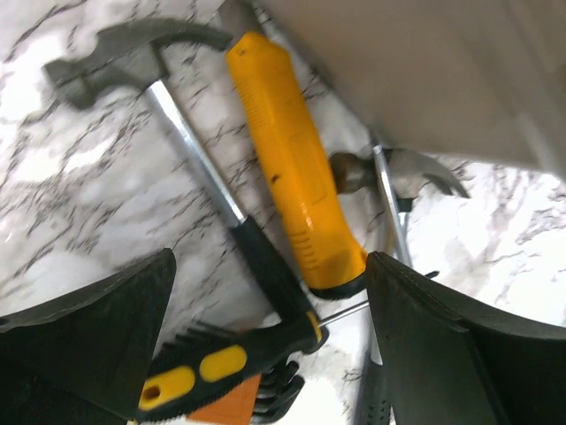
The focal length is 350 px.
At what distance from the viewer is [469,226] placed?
0.717 ft

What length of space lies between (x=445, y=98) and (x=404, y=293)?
0.201 ft

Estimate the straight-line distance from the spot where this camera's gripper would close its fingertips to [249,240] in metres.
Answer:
0.013

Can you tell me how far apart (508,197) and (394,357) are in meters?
0.173

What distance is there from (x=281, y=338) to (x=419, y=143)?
103 millimetres

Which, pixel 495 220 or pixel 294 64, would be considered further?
pixel 495 220

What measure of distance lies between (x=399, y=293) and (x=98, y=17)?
0.473ft

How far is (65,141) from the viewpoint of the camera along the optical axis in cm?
13.0

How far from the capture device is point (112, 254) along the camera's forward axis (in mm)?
143

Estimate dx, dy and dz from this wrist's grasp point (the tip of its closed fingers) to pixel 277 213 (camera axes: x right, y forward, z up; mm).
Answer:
(2, 18, 20)

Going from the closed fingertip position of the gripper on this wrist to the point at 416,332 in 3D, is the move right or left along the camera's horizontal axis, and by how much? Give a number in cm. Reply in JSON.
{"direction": "right", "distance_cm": 4.2}

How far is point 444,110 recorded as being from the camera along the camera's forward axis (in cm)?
11.2

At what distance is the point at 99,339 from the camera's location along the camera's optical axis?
0.088m

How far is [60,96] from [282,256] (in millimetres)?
113

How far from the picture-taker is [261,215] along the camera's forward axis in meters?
0.165

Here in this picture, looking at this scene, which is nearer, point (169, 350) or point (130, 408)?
point (130, 408)

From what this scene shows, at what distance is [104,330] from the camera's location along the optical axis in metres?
0.091

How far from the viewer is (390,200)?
6.52 inches

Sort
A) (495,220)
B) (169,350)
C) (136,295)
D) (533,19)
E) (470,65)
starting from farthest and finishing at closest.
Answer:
(495,220), (169,350), (136,295), (470,65), (533,19)

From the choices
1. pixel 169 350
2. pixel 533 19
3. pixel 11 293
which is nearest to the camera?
pixel 533 19

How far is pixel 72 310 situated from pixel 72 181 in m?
0.069

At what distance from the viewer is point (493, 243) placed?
23.0 centimetres

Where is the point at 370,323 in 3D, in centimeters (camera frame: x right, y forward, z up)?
(5.0, 20.2, -6.2)

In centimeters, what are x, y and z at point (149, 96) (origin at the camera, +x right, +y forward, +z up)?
(-5.4, 13.8, 4.8)

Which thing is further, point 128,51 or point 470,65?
point 128,51

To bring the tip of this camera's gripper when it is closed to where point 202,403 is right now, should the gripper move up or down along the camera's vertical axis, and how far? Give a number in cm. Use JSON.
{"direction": "down", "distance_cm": 5.3}

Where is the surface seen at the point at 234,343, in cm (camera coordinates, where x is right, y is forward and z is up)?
(-2.1, 14.4, -5.3)
